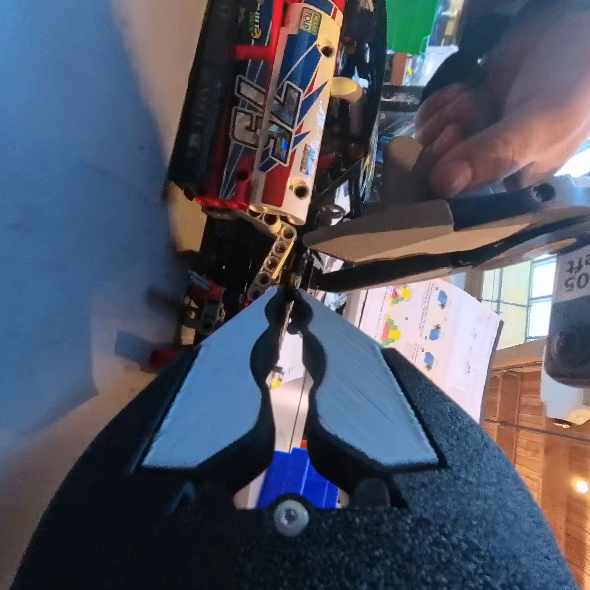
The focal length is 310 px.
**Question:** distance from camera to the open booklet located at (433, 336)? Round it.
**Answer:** About 25 inches

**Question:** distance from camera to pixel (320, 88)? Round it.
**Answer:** About 6 inches

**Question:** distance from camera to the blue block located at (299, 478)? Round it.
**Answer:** About 14 inches

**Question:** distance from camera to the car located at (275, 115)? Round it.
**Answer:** About 5 inches

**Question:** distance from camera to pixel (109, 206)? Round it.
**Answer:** About 4 inches

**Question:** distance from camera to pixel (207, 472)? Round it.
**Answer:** About 2 inches

